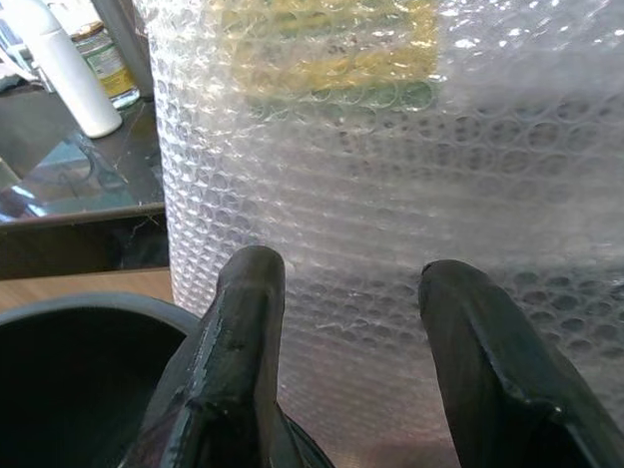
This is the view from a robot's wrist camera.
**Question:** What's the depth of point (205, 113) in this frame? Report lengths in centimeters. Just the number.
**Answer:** 15.1

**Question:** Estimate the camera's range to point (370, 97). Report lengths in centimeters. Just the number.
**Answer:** 11.9

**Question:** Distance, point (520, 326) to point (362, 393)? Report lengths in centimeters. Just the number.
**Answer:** 15.1

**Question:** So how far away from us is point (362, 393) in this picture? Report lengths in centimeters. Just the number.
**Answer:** 20.4

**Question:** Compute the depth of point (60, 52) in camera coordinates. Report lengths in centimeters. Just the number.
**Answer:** 54.3

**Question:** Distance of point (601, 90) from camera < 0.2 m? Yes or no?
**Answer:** Yes.

